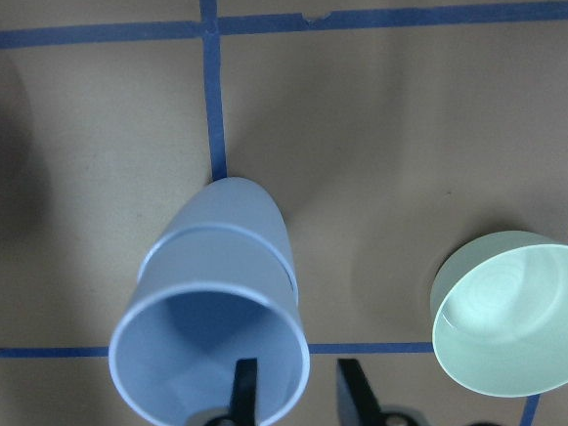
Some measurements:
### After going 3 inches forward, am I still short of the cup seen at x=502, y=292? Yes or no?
Yes.

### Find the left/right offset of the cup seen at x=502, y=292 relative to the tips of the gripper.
Right: 6.3 inches.

